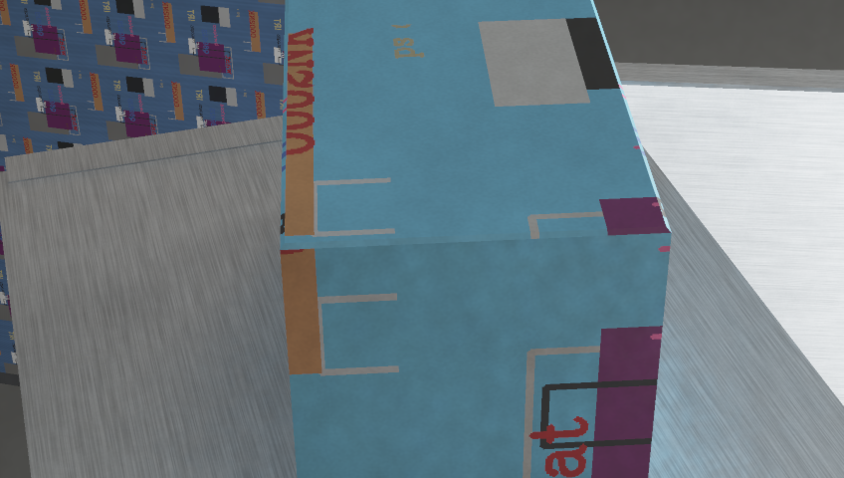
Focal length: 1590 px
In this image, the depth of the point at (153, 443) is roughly 36.9 centimeters.
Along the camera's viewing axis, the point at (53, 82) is 95.7 centimeters out.
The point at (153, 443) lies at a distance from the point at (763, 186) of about 24.3 centimeters.
